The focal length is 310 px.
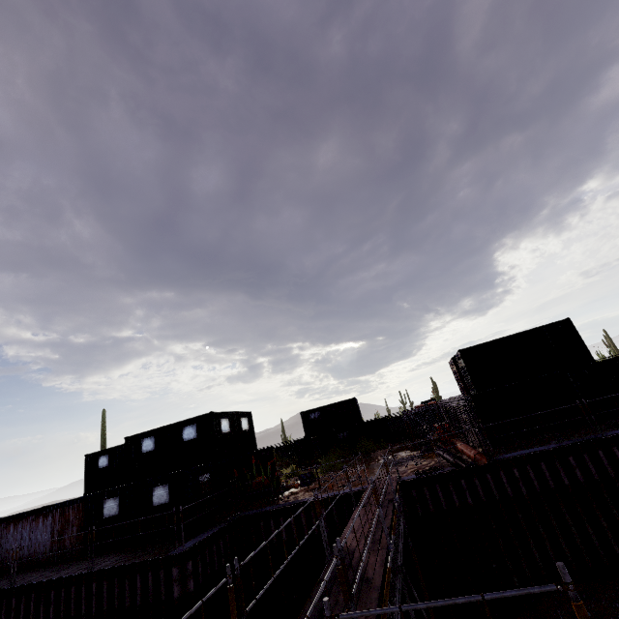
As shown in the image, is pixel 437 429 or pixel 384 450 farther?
pixel 384 450

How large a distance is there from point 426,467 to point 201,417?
1211cm

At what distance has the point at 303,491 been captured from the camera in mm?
16781

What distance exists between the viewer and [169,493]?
14.3 metres

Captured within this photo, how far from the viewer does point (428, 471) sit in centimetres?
1381

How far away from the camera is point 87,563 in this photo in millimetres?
13289

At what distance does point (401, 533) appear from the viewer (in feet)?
30.9

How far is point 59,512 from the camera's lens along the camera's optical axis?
15.7 metres

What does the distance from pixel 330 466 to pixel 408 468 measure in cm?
974

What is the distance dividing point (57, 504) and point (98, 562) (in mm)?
5040

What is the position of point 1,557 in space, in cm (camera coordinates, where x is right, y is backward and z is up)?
(-1582, -1589, -1274)

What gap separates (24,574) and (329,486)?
14566 millimetres

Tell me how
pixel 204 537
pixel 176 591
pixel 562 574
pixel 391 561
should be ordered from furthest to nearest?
pixel 204 537 > pixel 176 591 > pixel 391 561 > pixel 562 574

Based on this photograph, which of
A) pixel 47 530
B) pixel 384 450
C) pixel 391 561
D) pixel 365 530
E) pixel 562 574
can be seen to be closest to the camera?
pixel 562 574

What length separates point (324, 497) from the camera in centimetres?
1411

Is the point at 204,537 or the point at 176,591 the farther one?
the point at 204,537

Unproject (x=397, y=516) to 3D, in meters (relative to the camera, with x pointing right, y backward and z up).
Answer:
(2.74, -9.59, -6.43)

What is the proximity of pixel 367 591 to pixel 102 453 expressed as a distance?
23.3m

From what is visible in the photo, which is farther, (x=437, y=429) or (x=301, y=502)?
(x=437, y=429)

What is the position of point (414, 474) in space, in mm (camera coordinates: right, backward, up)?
(4734, -13961, -7439)

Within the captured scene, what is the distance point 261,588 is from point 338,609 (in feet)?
37.4

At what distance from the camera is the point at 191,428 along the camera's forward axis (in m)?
17.7

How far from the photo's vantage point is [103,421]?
3050 centimetres
